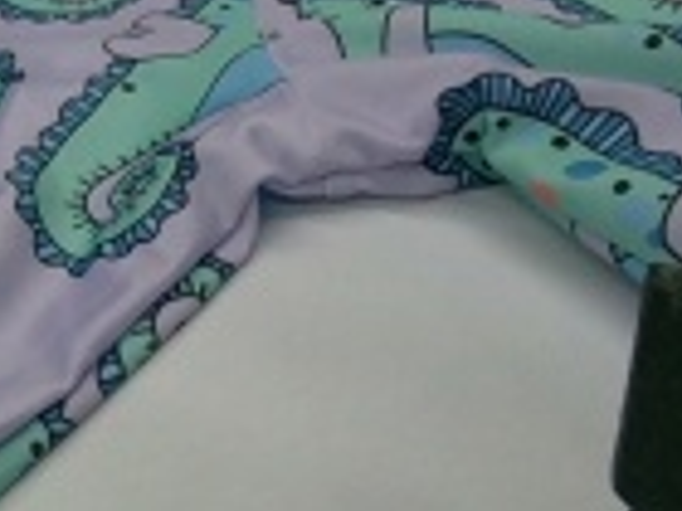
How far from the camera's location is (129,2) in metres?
0.254

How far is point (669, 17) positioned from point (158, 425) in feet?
0.497

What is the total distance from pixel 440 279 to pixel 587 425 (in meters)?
0.037

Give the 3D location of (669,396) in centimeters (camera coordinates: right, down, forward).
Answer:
(2.7, 1.2, 9.6)

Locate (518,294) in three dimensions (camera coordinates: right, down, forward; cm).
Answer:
(2.9, 0.7, 18.9)

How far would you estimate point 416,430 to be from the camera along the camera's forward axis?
16.8cm

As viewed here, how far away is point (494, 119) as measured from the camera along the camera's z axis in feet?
0.651

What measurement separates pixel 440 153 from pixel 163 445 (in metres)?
0.078

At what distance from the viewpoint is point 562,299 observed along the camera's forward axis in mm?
189

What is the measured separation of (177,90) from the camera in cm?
22.2

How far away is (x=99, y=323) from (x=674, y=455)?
10.8 cm

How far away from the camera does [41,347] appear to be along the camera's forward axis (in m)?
0.176

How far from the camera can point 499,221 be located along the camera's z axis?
0.667 feet

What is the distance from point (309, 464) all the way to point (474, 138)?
0.241 ft

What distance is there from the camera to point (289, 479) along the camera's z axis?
16.0 cm

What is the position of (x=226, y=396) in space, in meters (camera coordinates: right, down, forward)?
(-0.019, 0.023, 0.172)

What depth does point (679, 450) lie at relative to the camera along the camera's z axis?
0.095 meters
